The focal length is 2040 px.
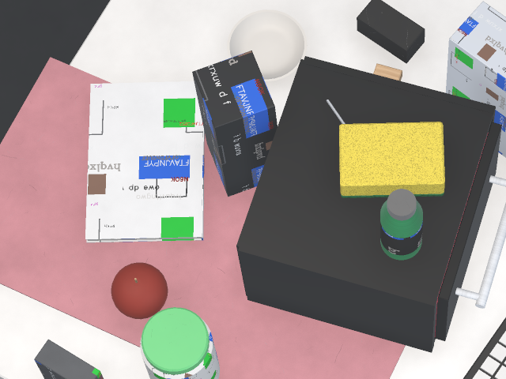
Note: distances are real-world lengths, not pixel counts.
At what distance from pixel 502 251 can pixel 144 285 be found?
416mm

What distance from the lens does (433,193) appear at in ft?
7.21

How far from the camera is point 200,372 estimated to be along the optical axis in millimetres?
2216

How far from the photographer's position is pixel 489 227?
2.37 m

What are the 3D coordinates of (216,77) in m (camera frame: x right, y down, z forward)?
(-0.040, -0.123, 2.234)

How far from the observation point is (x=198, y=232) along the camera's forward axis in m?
2.37

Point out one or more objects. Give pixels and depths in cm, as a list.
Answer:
- book (145,163): 240.9 cm
- bottle (401,225): 210.0 cm

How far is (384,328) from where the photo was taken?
228.4cm

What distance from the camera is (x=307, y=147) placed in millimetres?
2238

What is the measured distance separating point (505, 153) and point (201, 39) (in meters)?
0.40

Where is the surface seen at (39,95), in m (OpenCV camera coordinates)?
(-0.259, -0.113, 2.463)

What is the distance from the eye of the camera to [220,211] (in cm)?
239.2

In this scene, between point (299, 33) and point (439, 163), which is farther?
point (299, 33)

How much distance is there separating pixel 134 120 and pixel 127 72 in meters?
0.07

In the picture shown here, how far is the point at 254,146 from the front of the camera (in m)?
2.29

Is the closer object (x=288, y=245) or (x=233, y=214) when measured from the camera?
(x=288, y=245)

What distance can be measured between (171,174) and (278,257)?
260 millimetres
